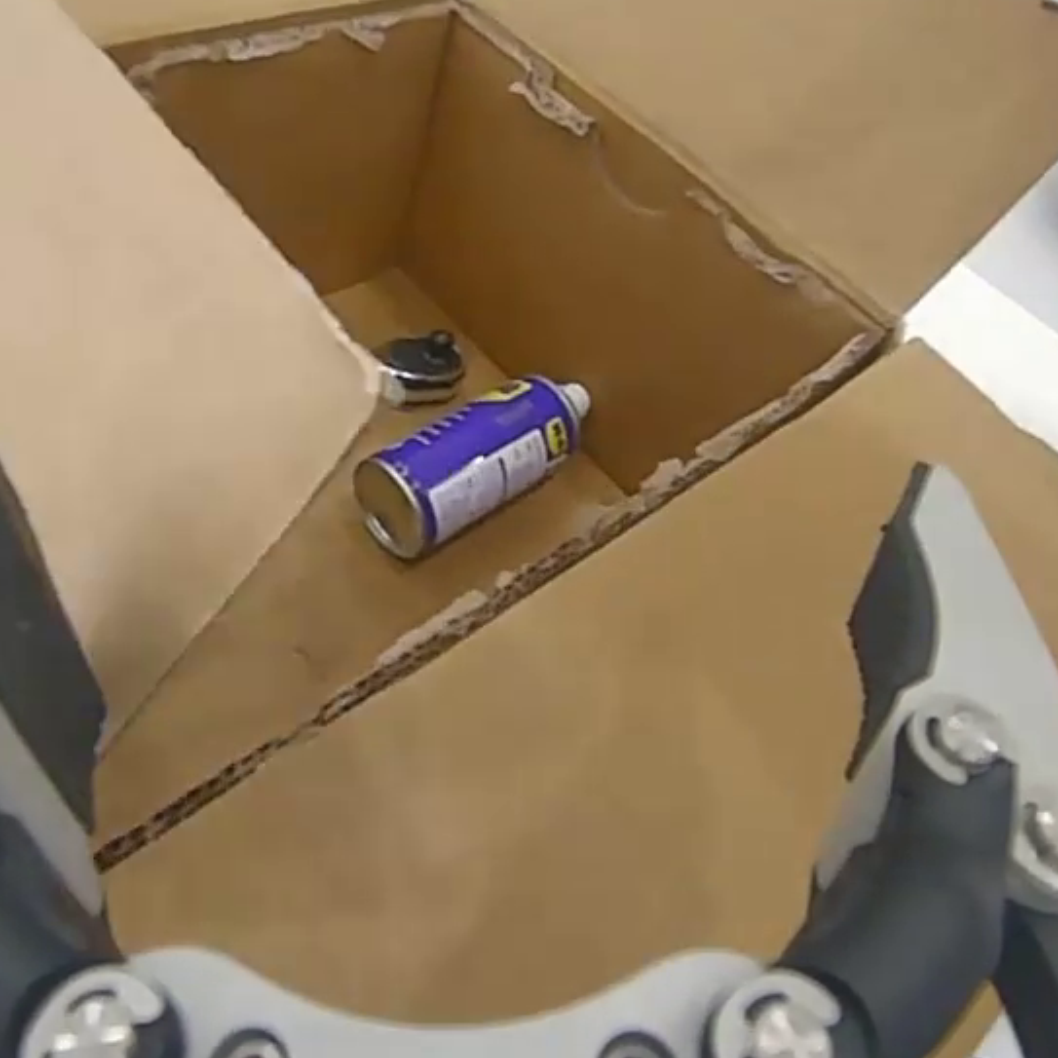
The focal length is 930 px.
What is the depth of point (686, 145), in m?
0.35
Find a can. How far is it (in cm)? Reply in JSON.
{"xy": [474, 462], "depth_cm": 37.2}
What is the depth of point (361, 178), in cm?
44.4
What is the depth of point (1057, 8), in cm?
30.8
